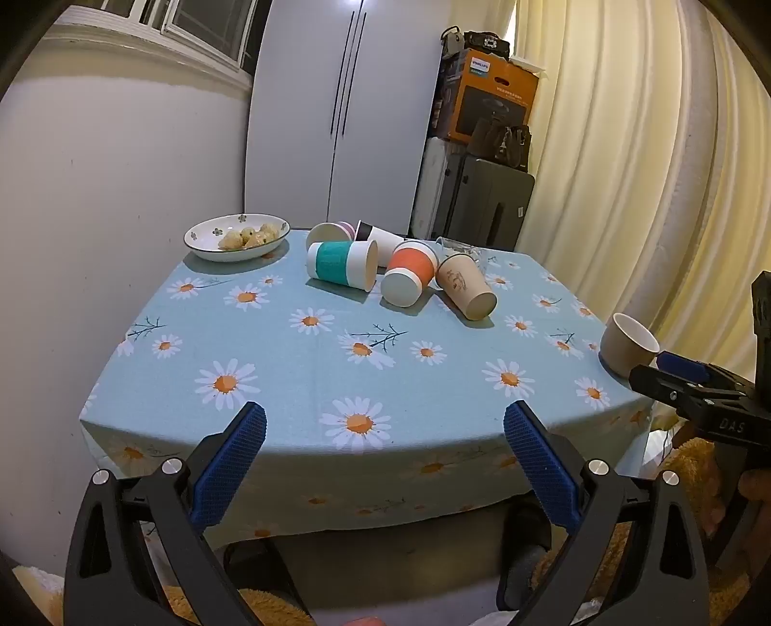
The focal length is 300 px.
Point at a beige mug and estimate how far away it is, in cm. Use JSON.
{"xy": [628, 345], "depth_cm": 32.4}
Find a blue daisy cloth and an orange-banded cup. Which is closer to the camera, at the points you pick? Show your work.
Blue daisy cloth: at (313, 366), depth ~ 29.6 cm
Orange-banded cup: at (410, 277), depth ~ 38.3 cm
Compare the depths: 29.6 < 38.3
Answer: blue daisy cloth
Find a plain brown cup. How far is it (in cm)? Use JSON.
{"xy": [466, 287], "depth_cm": 39.9}
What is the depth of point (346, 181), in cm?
154.8
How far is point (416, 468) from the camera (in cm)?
25.9
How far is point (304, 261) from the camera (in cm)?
48.7
